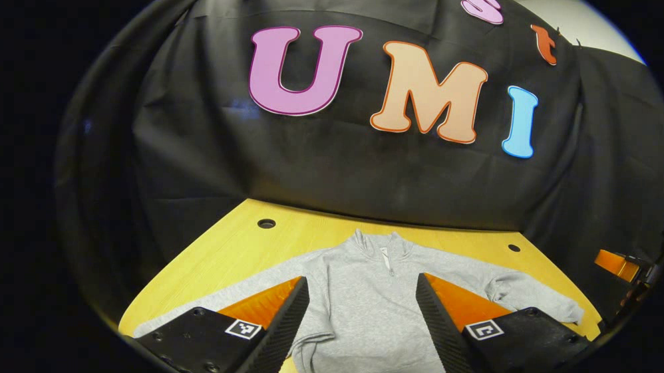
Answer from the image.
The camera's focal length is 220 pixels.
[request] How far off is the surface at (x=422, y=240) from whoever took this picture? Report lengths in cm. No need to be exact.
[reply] 57 cm from the camera.
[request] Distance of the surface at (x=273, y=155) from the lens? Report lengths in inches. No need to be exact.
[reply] Close to 24 in.
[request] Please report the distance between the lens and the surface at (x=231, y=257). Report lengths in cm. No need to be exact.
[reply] I'd say 41 cm.
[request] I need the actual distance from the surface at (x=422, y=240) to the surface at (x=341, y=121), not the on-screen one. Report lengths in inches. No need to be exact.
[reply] They're about 18 in apart.
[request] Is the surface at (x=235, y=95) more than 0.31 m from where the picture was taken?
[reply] Yes.
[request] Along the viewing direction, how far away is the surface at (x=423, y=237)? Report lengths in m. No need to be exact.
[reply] Roughly 0.58 m.
